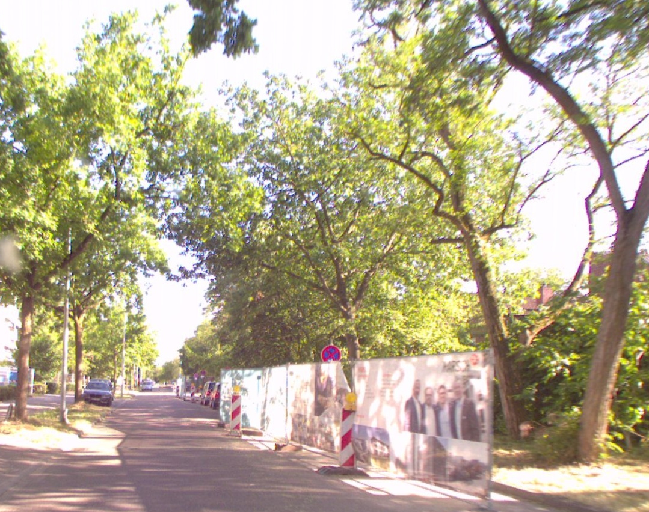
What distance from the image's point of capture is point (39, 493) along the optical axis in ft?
22.5

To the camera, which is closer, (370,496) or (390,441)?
(370,496)

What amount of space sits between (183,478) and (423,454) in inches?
139

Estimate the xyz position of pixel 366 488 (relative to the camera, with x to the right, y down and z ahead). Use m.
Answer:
(0.61, 3.37, 8.62)

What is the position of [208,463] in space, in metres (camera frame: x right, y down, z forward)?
(-2.10, 3.73, 10.28)

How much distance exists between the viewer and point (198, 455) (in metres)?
11.4

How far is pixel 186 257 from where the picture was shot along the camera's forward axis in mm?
24491

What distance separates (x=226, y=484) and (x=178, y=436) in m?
7.52

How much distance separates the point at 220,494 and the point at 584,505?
181 inches

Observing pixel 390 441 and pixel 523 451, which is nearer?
pixel 390 441

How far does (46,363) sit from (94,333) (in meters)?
8.38

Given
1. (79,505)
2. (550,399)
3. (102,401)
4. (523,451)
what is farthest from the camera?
(102,401)

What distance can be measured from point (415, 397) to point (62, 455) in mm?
7116

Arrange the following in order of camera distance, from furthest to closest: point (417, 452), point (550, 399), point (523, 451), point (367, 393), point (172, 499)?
point (550, 399) → point (523, 451) → point (367, 393) → point (417, 452) → point (172, 499)

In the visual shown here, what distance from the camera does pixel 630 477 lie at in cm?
997

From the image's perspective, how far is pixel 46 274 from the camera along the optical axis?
16.5m

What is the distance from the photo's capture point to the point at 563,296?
575 inches

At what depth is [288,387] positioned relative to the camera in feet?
44.5

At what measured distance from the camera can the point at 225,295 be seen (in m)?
41.1

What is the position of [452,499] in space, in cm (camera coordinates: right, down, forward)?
(170, 327, 820)

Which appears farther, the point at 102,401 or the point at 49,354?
the point at 49,354

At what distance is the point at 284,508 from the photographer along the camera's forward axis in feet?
22.1

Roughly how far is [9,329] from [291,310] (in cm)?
4731
